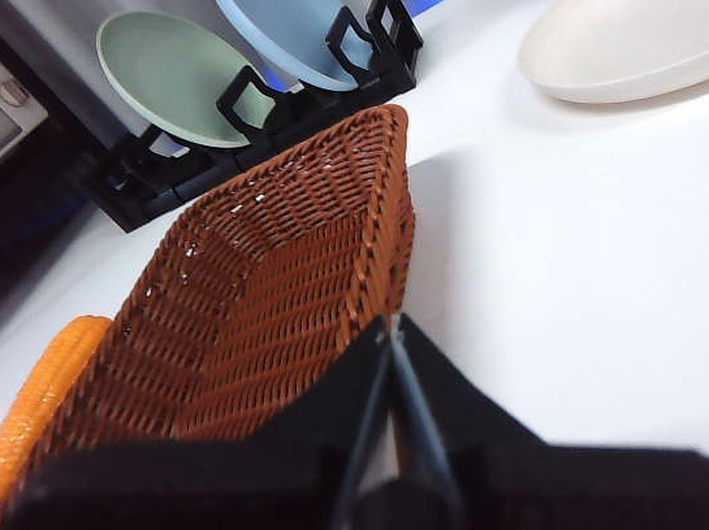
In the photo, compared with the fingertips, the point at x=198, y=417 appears lower.
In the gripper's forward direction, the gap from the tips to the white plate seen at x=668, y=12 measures 32 cm.
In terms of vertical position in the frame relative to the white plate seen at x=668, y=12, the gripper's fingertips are further down.
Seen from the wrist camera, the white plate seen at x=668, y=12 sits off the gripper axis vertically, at 6 cm up.
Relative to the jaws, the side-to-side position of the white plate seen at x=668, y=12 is 19 cm to the right.
